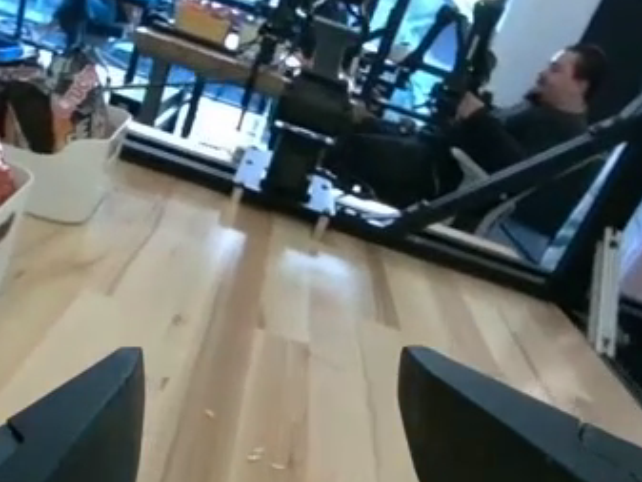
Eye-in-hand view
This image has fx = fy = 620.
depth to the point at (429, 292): 691mm
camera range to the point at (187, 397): 368mm
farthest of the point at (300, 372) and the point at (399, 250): The point at (399, 250)
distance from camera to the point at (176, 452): 321mm
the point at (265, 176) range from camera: 769mm
